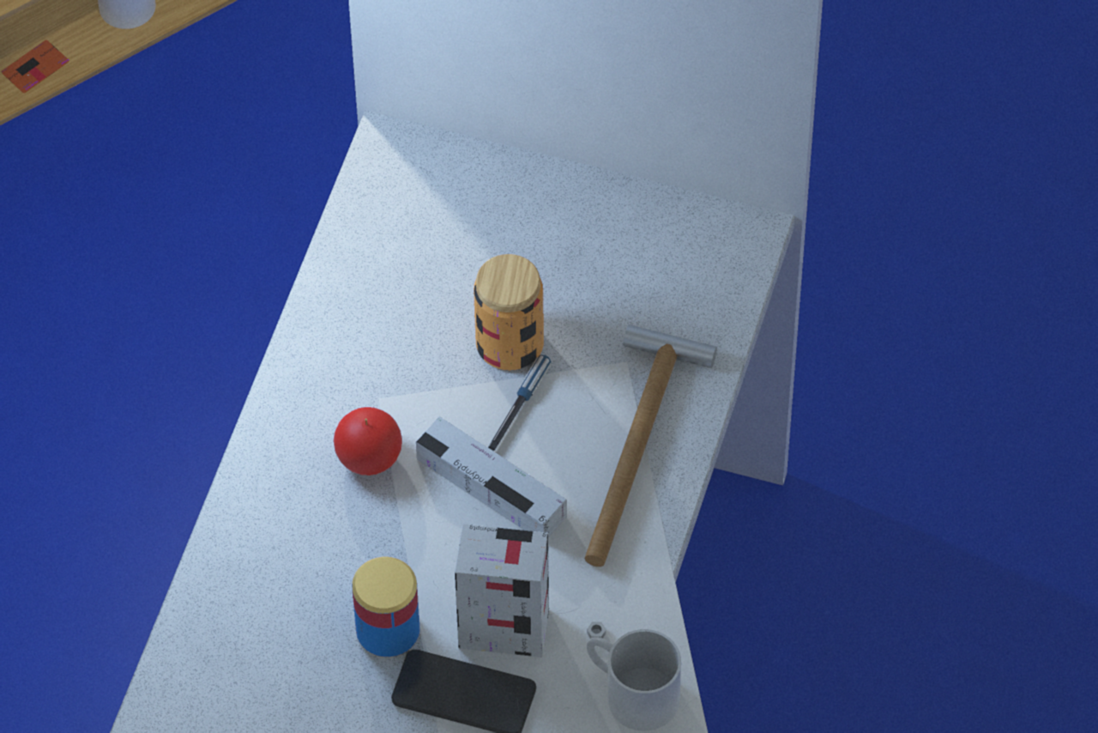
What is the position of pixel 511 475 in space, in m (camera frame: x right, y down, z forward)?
(-0.044, 0.127, 4.973)

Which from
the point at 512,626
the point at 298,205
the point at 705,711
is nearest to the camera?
the point at 512,626

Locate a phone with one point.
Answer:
(463,693)

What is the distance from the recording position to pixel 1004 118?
608.3 centimetres

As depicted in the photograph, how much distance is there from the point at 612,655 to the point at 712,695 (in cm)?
79.4

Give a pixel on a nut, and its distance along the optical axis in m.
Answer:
(596, 626), 4.903 m

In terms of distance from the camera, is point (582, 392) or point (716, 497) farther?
point (716, 497)

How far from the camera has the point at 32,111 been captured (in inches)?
240.22

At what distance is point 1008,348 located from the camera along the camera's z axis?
5867 millimetres

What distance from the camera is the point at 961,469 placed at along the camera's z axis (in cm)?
576.0

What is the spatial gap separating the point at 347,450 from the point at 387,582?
22.1 cm

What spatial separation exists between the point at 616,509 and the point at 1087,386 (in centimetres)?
109.7

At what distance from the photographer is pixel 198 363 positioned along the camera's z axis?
5.863 m

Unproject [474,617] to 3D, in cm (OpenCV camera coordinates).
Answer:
(-8.4, 28.5, 482.8)

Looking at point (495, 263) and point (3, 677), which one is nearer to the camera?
point (495, 263)

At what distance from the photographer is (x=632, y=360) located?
16.762 feet

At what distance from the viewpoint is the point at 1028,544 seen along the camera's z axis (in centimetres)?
569.5

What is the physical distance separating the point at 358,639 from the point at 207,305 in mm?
1127

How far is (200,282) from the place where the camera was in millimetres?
5936
